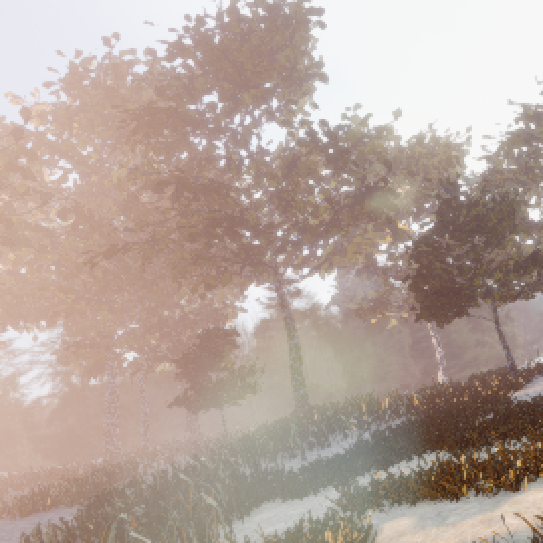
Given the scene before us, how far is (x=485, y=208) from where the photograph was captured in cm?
2549

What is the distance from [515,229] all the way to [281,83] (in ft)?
68.4

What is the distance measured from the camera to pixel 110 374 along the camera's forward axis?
194ft

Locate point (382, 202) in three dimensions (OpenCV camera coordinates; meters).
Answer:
(6.48, -3.96, 36.24)

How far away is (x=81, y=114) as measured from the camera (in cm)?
5540

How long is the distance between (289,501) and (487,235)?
14378 mm

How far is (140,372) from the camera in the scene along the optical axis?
2415 inches

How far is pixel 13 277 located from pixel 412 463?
48.6 meters

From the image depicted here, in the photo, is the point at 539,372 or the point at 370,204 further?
the point at 370,204

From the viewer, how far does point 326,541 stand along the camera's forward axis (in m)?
9.25

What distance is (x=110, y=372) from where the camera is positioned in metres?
59.1

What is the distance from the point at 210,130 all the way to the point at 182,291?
20.9 m

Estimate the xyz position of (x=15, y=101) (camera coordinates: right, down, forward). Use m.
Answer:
(-19.96, -13.71, 54.93)

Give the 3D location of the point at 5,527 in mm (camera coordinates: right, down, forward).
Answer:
(-11798, 11609, 32536)

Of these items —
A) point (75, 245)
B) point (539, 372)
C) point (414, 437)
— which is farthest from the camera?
point (75, 245)

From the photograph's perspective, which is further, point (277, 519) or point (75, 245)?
point (75, 245)

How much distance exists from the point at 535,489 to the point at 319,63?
117ft

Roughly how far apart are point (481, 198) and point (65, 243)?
34289 mm

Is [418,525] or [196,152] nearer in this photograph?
[418,525]

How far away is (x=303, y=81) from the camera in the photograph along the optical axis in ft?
135

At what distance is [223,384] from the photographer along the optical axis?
43210 millimetres

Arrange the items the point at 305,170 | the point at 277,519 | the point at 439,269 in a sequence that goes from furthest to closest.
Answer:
the point at 305,170 > the point at 439,269 > the point at 277,519

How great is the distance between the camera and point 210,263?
124 ft
